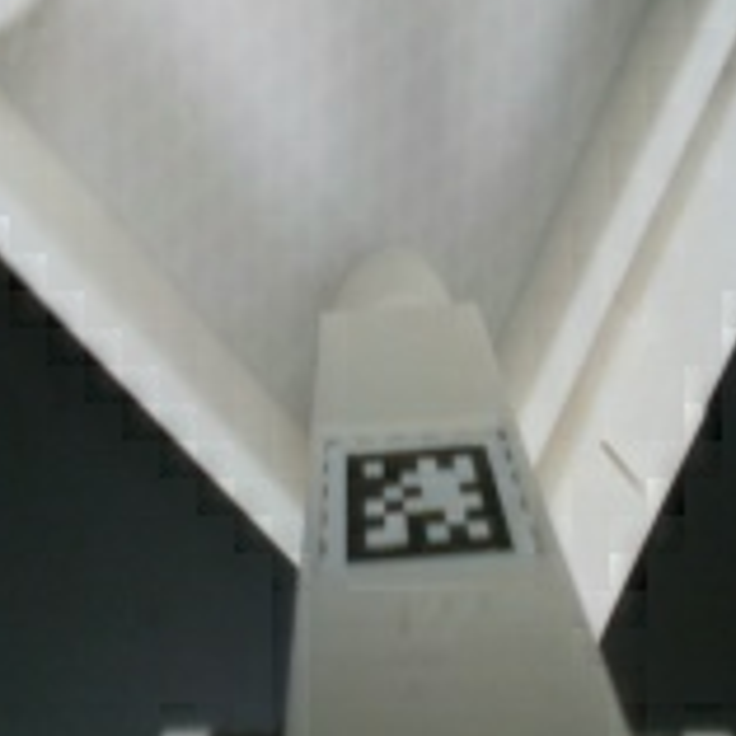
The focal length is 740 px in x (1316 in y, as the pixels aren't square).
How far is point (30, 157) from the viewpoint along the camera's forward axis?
0.500ft

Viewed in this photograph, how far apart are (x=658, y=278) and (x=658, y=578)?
0.06 meters

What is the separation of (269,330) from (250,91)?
0.100 ft

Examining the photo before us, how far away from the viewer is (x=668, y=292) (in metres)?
0.15

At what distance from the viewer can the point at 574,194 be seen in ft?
0.55

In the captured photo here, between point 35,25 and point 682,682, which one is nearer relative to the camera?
point 35,25

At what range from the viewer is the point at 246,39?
161 mm

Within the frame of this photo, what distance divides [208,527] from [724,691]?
0.14 m

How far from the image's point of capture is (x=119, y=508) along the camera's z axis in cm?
17.7

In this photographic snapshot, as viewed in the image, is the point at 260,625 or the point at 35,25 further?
the point at 260,625

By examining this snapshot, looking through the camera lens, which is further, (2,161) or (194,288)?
(194,288)

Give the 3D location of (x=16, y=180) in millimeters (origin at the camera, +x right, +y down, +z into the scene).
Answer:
(-65, -20, 141)

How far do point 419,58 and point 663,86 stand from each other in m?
0.05

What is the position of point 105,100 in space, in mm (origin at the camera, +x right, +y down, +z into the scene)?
(-56, -32, 161)

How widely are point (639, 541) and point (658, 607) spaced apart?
1.55 inches

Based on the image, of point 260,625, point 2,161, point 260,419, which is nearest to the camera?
point 2,161

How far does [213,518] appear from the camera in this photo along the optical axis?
0.587 ft

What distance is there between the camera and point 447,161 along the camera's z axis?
0.17 m

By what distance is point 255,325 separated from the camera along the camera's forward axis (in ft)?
0.56

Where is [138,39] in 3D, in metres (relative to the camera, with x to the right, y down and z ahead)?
(-0.048, -0.039, 0.159)

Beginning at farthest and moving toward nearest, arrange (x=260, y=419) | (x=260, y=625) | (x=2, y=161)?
(x=260, y=625)
(x=260, y=419)
(x=2, y=161)

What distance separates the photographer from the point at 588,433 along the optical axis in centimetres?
15.6

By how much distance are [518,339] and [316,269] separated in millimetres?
47
